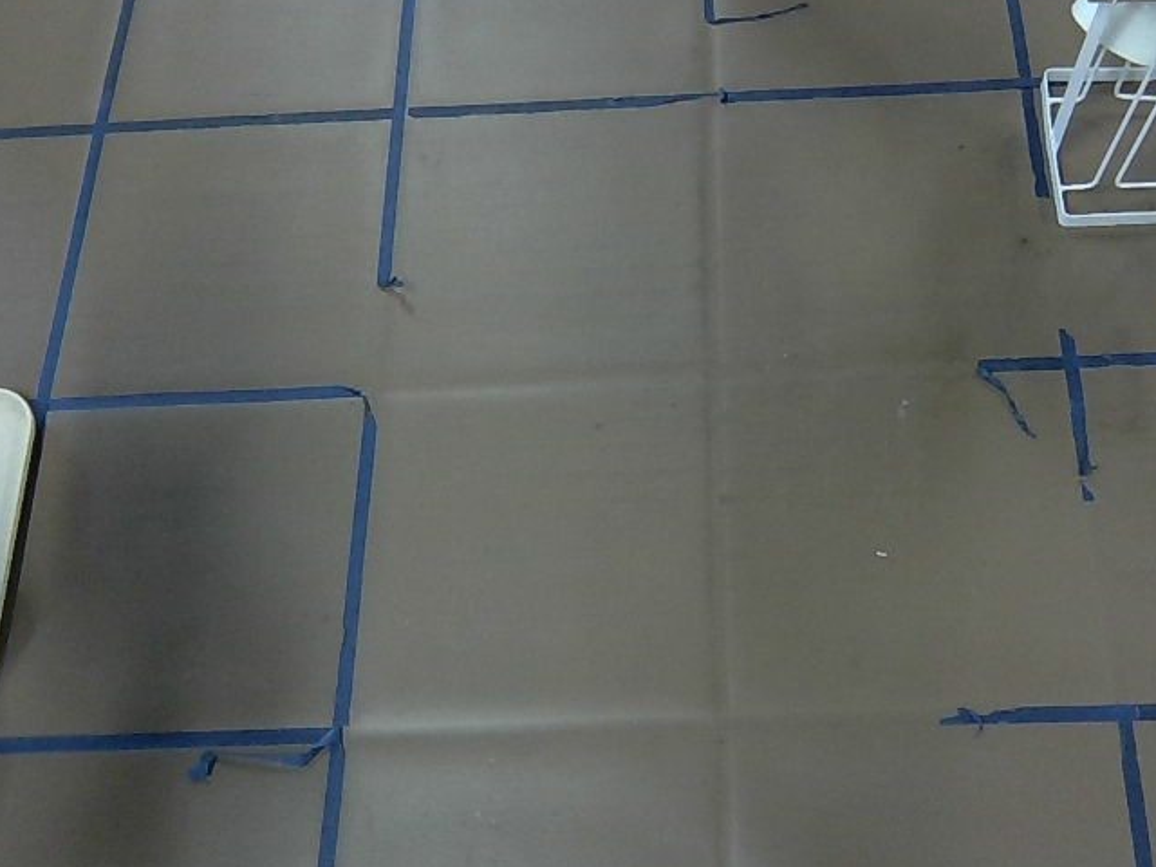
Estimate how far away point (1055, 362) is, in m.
0.875
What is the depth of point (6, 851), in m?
0.775
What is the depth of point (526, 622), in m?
0.820
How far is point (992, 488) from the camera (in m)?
0.841
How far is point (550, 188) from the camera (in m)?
0.955
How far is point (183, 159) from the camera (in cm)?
98.8
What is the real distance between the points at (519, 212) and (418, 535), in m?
0.259
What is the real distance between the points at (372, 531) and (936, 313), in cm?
42.1
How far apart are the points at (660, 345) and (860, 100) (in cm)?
25.9
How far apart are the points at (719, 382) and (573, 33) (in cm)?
33.1
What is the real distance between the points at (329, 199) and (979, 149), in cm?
49.5
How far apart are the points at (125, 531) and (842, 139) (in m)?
0.586
